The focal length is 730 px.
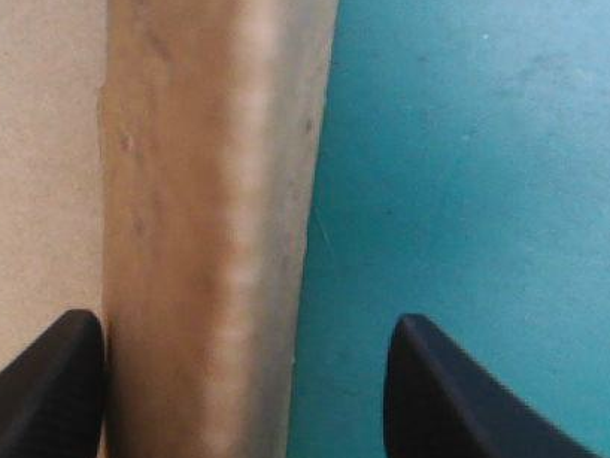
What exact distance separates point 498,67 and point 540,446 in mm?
85

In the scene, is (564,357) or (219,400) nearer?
(219,400)

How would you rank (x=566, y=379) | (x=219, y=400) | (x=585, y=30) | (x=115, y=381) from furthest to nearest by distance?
(x=566, y=379), (x=585, y=30), (x=115, y=381), (x=219, y=400)

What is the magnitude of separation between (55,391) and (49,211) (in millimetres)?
83

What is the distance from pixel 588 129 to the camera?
15.1 centimetres

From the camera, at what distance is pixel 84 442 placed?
109 millimetres

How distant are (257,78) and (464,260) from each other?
0.297 ft

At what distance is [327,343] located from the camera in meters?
0.173

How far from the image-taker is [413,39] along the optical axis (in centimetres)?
14.9

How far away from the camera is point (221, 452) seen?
3.80 inches

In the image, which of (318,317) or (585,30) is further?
(318,317)

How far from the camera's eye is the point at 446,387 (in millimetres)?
98

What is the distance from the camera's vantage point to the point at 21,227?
0.170 m

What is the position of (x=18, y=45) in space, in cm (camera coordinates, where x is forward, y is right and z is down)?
(15.5, -6.3, -4.0)

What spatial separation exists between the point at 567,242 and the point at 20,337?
0.128 m

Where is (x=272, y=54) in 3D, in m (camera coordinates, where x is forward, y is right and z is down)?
(0.084, -0.004, -0.020)

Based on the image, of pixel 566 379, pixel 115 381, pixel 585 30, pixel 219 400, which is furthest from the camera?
pixel 566 379

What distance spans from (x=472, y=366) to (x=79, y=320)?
0.188 feet

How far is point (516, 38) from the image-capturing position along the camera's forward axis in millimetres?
147

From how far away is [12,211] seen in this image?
6.63 inches

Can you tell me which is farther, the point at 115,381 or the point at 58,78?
the point at 58,78

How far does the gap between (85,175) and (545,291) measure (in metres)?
0.103

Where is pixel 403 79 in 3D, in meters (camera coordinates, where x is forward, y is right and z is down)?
(0.151, 0.020, -0.031)
